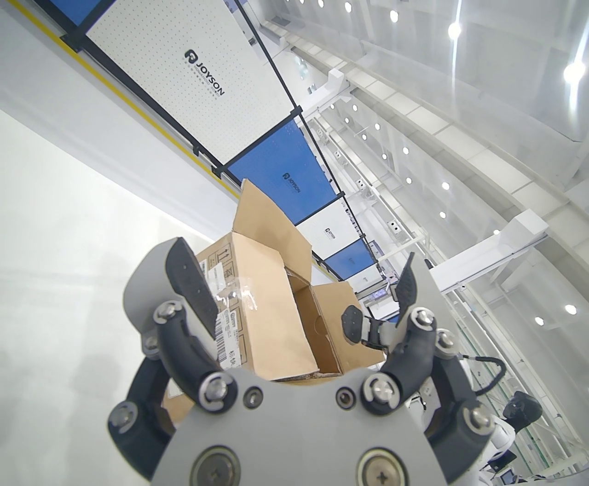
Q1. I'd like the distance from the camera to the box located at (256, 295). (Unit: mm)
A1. Around 318 millimeters.

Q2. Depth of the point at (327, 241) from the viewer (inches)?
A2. The point at (327, 241) sits about 164.3 inches away.

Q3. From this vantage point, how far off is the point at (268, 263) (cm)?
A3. Approximately 38.9 centimeters.

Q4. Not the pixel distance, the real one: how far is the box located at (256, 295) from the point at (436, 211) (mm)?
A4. Approximately 9313 millimeters.

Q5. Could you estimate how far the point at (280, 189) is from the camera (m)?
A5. Around 3.017 meters.

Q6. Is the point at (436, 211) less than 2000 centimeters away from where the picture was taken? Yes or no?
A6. Yes

